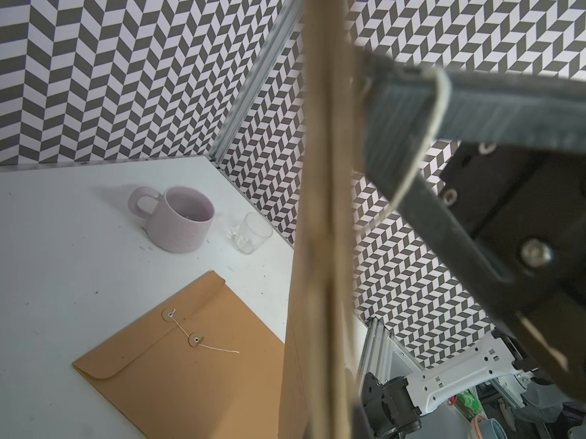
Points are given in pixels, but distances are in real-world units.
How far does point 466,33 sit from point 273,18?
1.418 ft

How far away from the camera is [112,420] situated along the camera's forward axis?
31.6 cm

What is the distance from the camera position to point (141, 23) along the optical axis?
1.479 ft

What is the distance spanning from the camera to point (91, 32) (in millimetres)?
416

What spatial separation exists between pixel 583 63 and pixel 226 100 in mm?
795

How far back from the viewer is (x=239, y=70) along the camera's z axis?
2.183ft

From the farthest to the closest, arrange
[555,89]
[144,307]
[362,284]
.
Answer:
1. [362,284]
2. [144,307]
3. [555,89]

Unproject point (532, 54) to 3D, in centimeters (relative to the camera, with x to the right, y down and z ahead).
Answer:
(49.3, -32.1, 46.7)

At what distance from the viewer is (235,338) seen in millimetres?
463

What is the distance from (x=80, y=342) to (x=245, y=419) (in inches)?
9.87

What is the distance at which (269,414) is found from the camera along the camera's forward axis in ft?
1.339

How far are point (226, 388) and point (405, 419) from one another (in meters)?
0.308

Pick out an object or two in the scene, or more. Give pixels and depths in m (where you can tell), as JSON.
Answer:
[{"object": "clear glass", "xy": [252, 233]}, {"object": "pink mug", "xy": [179, 224], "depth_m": 0.476}, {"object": "thin cord", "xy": [183, 326]}]

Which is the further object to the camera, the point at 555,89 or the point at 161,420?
the point at 161,420

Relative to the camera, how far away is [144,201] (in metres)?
0.483

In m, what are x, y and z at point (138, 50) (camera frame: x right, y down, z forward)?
(-0.256, -0.267, 0.474)

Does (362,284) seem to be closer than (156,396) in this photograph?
No

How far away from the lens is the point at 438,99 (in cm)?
5.0
